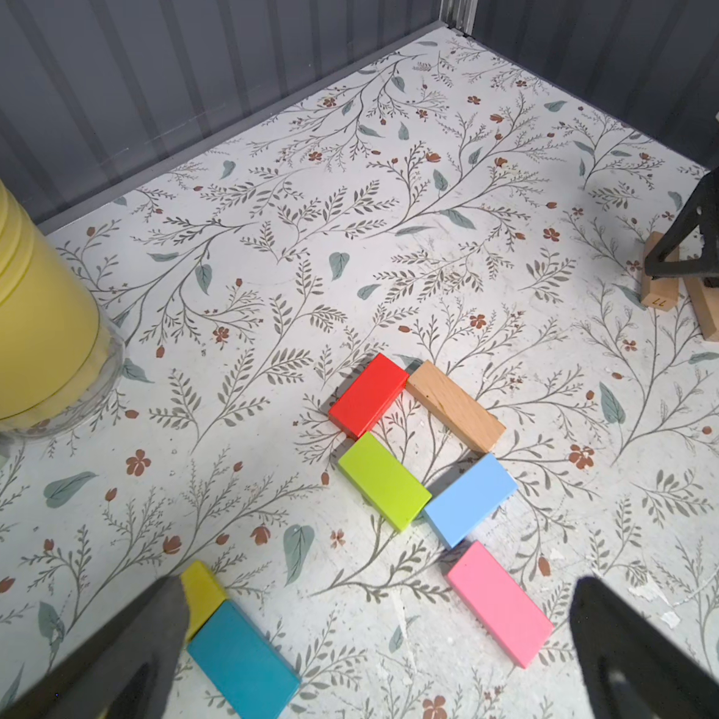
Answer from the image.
- Suppose the lime green block near (x=370, y=467) stays put and the yellow rectangular block near (x=203, y=591) gets nudged toward it. Seen from the camera, does the yellow rectangular block near (x=203, y=591) slide right or left?
(A) right (B) left
- A
- The arm must reach the red block near (x=378, y=386), starting from the yellow rectangular block near (x=203, y=591); which direction across the image is that, left or right?
(A) left (B) right
- B
- After a left-right flip of the image, is the pink block near (x=484, y=584) to the left or right of the lime green block near (x=370, y=467)?
(A) right (B) left
- B
- If objects in the photo were listed from top to bottom, which of the lime green block near (x=370, y=467) or the yellow rectangular block near (x=203, y=591) would come later?
(A) the yellow rectangular block (B) the lime green block
- A
- Suppose the image is a map with north at the bottom. Is the pink block near (x=484, y=584) north of the red block near (x=378, y=386)?
(A) no (B) yes
- B
